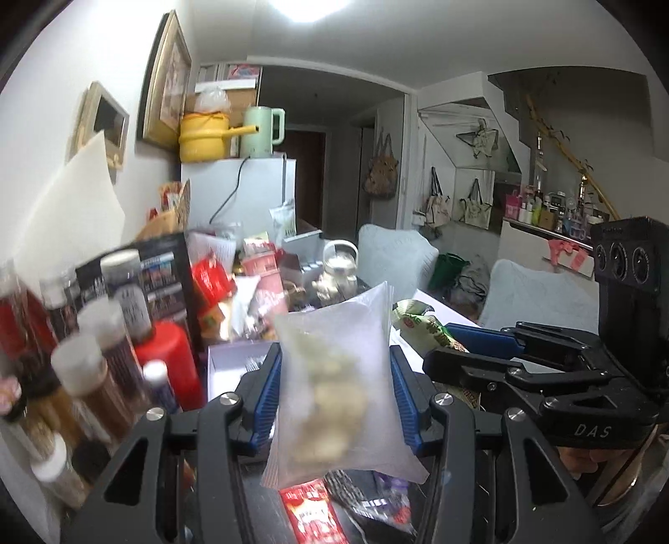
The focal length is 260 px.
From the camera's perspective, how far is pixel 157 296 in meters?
0.351

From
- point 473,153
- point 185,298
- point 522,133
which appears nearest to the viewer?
point 185,298

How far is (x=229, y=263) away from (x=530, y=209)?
186.3 centimetres

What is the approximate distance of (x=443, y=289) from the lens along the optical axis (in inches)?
86.82

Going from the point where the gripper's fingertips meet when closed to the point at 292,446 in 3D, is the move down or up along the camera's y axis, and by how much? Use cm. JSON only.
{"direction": "down", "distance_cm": 3.2}

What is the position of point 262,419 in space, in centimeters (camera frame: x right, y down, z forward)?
(-2.3, 4.5, 7.3)

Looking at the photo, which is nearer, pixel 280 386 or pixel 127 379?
pixel 280 386

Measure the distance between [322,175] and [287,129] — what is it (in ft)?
3.116

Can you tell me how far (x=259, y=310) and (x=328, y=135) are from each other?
3908mm

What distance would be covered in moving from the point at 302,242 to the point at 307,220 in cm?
337.9

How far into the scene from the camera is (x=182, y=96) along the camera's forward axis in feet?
2.587

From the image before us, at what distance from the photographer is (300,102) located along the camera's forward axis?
234.9 cm

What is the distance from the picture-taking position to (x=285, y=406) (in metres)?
0.094

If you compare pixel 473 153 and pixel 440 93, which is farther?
pixel 473 153

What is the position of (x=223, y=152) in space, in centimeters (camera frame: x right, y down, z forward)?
(-46.4, -55.5, 91.7)

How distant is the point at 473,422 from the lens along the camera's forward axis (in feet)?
0.203

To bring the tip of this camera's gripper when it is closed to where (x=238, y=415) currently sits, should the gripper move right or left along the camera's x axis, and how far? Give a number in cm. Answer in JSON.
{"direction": "left", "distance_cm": 3.0}

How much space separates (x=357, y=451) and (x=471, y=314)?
83.47 inches

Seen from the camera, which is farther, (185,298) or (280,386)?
(185,298)

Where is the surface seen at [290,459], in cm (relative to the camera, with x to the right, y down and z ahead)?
(-1.7, 7.3, 8.7)

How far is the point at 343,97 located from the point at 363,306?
2.752m

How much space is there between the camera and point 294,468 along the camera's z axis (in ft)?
0.281

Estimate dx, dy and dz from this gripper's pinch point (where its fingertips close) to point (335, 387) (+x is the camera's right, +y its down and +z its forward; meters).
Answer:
(0.001, 0.007, -0.035)

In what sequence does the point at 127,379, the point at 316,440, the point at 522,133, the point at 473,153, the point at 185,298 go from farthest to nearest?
the point at 473,153, the point at 522,133, the point at 185,298, the point at 127,379, the point at 316,440

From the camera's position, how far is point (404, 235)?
90.8 centimetres

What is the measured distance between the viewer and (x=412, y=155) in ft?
6.231

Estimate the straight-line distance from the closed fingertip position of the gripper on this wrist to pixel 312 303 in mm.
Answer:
643
